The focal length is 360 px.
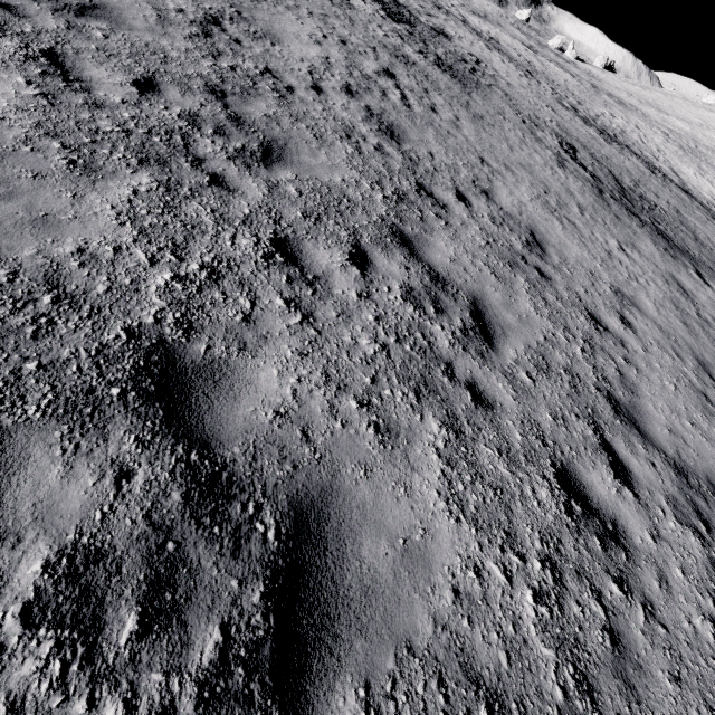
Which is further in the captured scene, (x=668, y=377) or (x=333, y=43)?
(x=333, y=43)

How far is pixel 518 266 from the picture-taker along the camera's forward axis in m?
6.65

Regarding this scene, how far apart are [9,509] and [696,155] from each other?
181ft

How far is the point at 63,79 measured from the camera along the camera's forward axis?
448 cm

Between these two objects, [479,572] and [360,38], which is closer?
[479,572]

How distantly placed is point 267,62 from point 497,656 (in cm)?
1047

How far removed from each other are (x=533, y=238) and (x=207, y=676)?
28.4ft

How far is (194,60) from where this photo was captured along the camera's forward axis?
641 centimetres

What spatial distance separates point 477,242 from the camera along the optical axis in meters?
6.55

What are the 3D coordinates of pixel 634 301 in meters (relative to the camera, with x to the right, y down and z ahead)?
(6.17, -1.26, 7.98)

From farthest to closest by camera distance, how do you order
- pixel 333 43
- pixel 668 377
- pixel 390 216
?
pixel 333 43 → pixel 668 377 → pixel 390 216

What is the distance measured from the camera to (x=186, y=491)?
228 cm

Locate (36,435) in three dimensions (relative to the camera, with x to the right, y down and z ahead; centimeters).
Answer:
(-191, 46, 213)

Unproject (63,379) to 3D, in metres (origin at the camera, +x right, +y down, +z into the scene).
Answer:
(-1.96, 0.15, 2.38)

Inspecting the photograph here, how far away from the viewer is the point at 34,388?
7.47ft

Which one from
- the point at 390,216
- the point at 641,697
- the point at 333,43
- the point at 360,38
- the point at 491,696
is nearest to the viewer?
the point at 491,696

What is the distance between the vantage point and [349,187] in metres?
5.88

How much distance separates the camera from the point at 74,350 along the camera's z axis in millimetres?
2537

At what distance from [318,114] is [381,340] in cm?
581

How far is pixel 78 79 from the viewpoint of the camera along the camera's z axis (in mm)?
4625

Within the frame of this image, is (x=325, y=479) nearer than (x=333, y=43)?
Yes

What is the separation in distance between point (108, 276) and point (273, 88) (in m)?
6.13

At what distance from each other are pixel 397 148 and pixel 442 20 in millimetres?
30971
